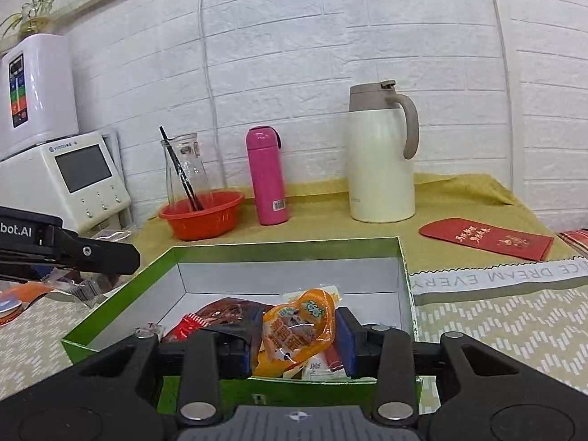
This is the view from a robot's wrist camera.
(1) Tell me how wide the pink flask is.
[a] 0.043 m
[b] 0.022 m
[c] 0.031 m
[d] 0.061 m
Solution: d
(2) Which of the cream thermal jug or the red envelope is the shorter distance from the camera?
[a] the cream thermal jug
[b] the red envelope
Solution: b
(3) Longest side of the pink flask — how long?
[a] 0.408 m
[b] 0.201 m
Solution: b
